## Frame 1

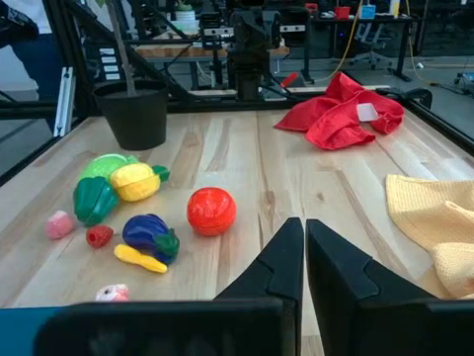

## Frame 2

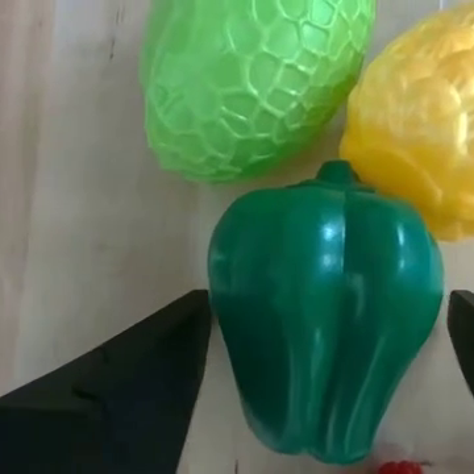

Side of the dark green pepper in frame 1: left.
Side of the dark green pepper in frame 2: right.
